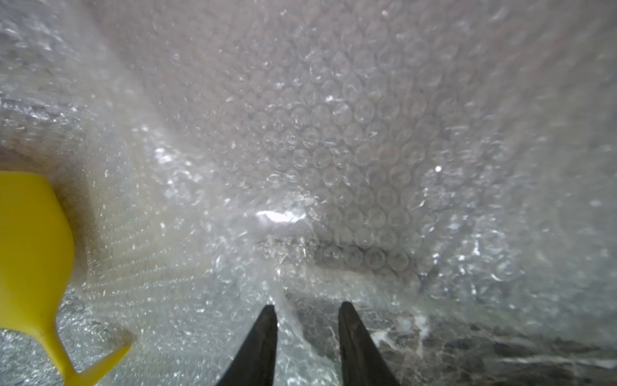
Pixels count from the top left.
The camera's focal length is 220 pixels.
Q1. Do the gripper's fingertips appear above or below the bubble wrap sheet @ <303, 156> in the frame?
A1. In the frame, the gripper's fingertips are below the bubble wrap sheet @ <303, 156>.

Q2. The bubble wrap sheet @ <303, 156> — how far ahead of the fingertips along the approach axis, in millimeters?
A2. 43 millimeters or so.

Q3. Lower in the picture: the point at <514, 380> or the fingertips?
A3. The point at <514, 380> is lower in the picture.

